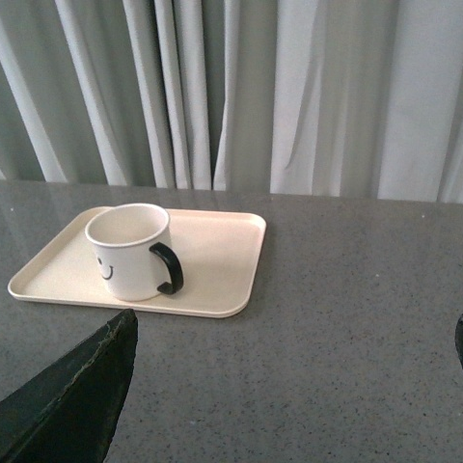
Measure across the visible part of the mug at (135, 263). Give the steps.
Physical size: about 12.0 cm
Opposite edges: (122, 206), (144, 298)
Size in the image = sqrt((144 - 122)^2 + (298 - 206)^2) = 95 px
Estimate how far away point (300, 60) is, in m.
0.543
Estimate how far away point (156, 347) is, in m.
0.402
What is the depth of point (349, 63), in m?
0.557
